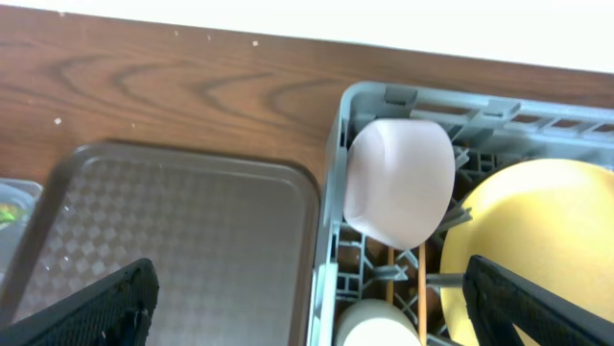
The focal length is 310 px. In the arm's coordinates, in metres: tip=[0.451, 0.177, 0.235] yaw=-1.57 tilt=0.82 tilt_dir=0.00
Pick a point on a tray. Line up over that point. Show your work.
Tray: at (212, 214)
Going straight down, the gripper lands at: (304, 295)
Error right in the picture ≈ -0.102 m
Error up in the picture ≈ 0.081 m
Picture right, in the arm's axes = (cos(yaw), sin(yaw)) = (cos(-1.57), sin(-1.57)) = (0.001, -1.000)
Picture up, in the arm's axes = (-sin(yaw), cos(yaw)) = (1.000, 0.001)
Move = error right · picture right + error up · picture up = -0.102 · (0.001, -1.000) + 0.081 · (1.000, 0.001) = (0.081, 0.102) m
New position = tip + move = (0.451, 0.177) + (0.081, 0.102) = (0.532, 0.279) m
Distance to move = √(0.081² + 0.102²) = 0.130 m
Lined up to begin with (within 0.02 m)? 0.130 ≥ 0.02, so no
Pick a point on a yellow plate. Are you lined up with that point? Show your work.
Yellow plate: at (540, 227)
Going straight down, the gripper lands at: (304, 295)
Error right in the picture ≈ 0.181 m
Error up in the picture ≈ 0.048 m
Picture right, in the arm's axes = (cos(yaw), sin(yaw)) = (cos(-1.57), sin(-1.57)) = (0.001, -1.000)
Picture up, in the arm's axes = (-sin(yaw), cos(yaw)) = (1.000, 0.001)
Move = error right · picture right + error up · picture up = 0.181 · (0.001, -1.000) + 0.048 · (1.000, 0.001) = (0.048, -0.181) m
New position = tip + move = (0.451, 0.177) + (0.048, -0.181) = (0.499, -0.004) m
Distance to move = √(0.048² + (-0.181)²) = 0.187 m
Lined up (within 0.02 m)? 0.187 ≥ 0.02, so no
